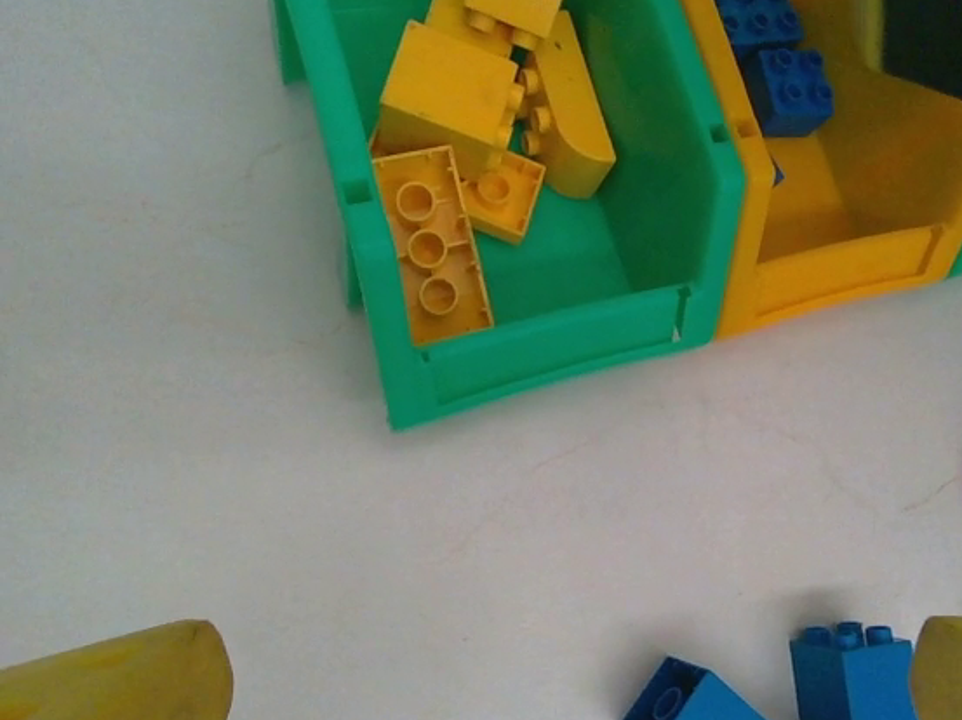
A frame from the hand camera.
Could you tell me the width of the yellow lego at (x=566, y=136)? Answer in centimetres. Close to 2.6 centimetres.
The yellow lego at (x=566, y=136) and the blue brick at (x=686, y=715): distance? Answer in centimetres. Around 20.4 centimetres, point to point.
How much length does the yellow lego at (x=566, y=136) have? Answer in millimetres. Approximately 55 millimetres.
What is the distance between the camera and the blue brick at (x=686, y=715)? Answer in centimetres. Depth: 22.2 centimetres.
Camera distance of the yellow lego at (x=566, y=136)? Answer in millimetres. Looks like 247 millimetres.
